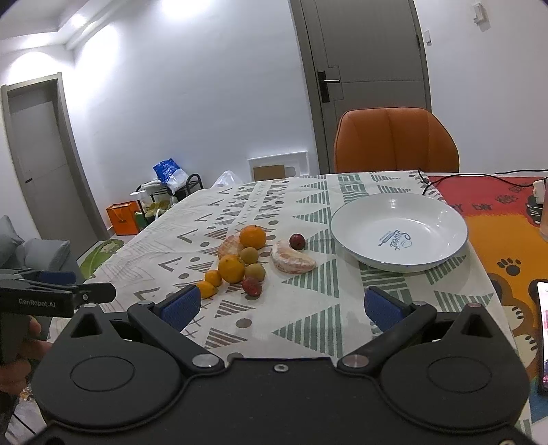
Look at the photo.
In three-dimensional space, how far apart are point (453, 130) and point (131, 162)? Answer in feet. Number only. 8.7
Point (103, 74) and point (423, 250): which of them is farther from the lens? point (103, 74)
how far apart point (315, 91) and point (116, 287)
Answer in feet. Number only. 5.5
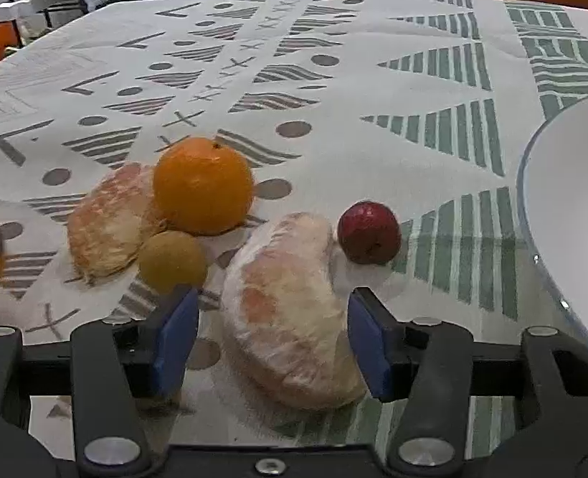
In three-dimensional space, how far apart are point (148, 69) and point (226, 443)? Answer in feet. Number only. 1.0
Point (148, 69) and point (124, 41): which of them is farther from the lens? point (124, 41)
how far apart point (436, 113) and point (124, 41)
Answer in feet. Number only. 1.0
